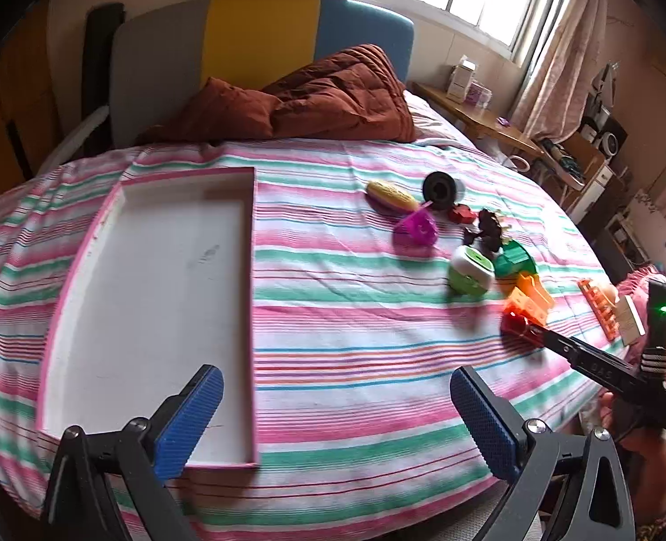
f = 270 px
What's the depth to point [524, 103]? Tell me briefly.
Looks like 110.1 centimeters.
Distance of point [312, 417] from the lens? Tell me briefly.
I'd say 17.1 centimeters.
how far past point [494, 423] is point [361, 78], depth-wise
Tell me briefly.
About 42.2 centimeters.
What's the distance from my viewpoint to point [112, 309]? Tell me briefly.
The depth is 18.7 centimeters.
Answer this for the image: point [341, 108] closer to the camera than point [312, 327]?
nope
